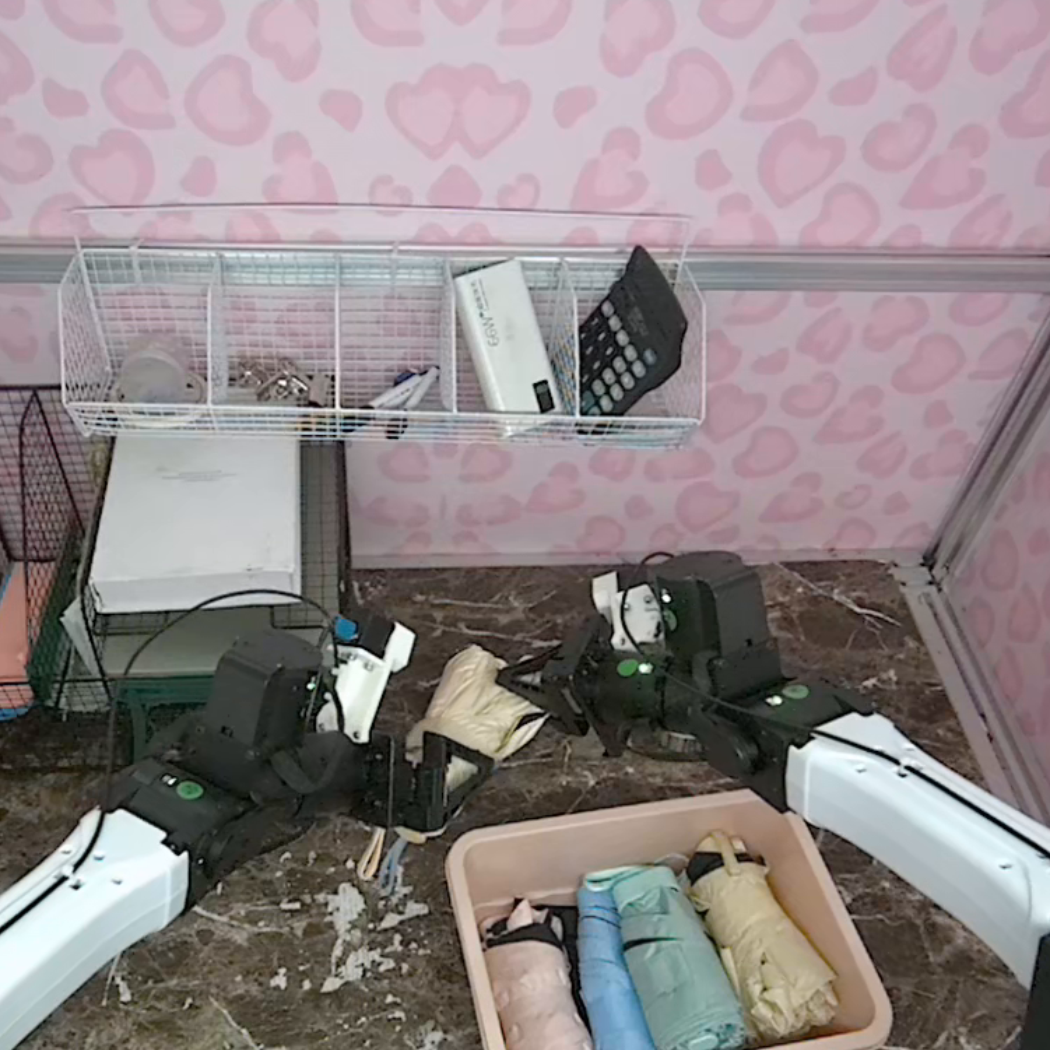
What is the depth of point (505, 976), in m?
0.850
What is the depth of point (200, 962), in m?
0.926
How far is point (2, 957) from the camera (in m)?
0.489
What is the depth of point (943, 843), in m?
0.531
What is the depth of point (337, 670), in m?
0.723
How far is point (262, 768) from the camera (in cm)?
63.4
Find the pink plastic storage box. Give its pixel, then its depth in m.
(641, 947), 0.823 m
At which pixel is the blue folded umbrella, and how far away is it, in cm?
(622, 1040), 79.3 cm
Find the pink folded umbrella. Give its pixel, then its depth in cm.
(547, 1015), 81.6 cm
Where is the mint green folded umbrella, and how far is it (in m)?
(687, 1003), 0.768 m
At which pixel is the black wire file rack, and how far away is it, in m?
(49, 641), 1.078 m
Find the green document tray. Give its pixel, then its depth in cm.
(185, 657), 63.3 cm
